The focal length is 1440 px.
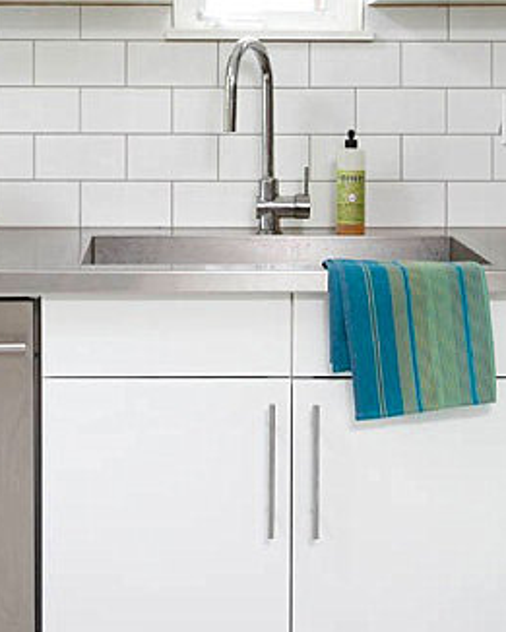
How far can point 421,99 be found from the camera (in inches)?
129

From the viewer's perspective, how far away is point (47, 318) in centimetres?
257

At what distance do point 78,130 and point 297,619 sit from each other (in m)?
1.20

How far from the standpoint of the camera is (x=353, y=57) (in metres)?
3.26

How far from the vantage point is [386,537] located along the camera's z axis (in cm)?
267

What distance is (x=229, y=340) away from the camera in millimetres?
2604

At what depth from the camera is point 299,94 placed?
3.26 meters

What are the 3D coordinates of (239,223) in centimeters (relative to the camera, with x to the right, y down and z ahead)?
(-3, -21, 328)

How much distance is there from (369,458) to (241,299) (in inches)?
14.5

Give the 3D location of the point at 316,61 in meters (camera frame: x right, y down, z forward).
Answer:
(0.15, -0.58, 3.25)

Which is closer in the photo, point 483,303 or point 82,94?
point 483,303

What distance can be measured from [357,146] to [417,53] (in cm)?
26

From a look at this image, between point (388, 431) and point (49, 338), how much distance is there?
631 mm

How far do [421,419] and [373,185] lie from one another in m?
0.81

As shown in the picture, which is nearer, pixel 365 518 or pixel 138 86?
pixel 365 518

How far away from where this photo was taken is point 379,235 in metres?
3.21

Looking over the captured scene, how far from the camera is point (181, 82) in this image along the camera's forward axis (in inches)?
127

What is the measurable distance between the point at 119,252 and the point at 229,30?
56 centimetres

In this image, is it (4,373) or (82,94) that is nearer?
(4,373)

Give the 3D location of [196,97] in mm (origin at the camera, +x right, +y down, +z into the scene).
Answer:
(-126, -494, 3242)

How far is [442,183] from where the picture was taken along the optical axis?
10.9 ft
